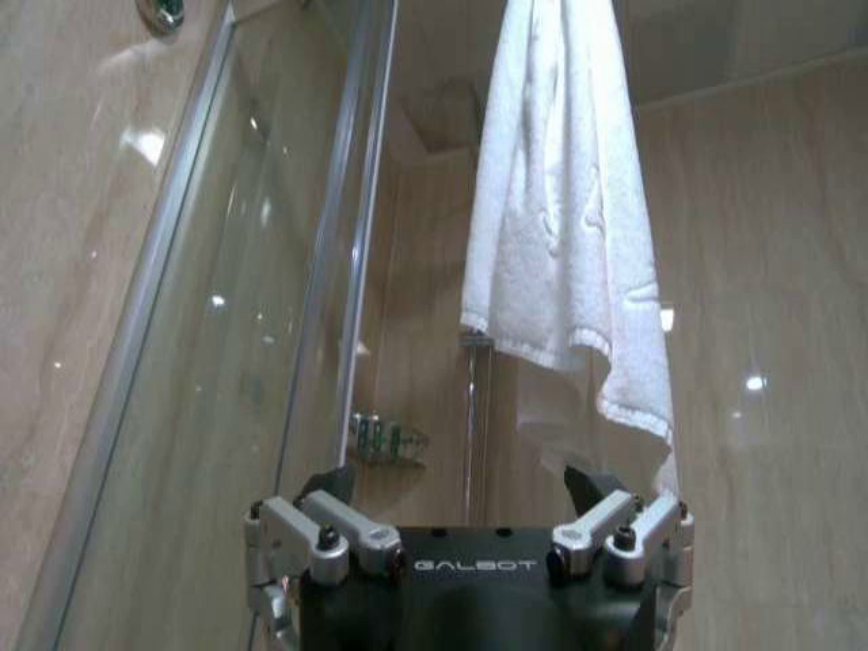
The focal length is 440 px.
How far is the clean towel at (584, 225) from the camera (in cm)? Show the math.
Physical size ≈ 25.5 cm
Opposite edges: (470, 240), (648, 217)
Size in the image = sqrt((648 - 470)^2 + (240 - 217)^2) = 179 px
Depth = focal length * physical size / size in the image = 440 * 25.5 / 179 = 62.7 cm
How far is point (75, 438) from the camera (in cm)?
70.6
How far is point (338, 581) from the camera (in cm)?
12.0
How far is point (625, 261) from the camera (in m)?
0.595
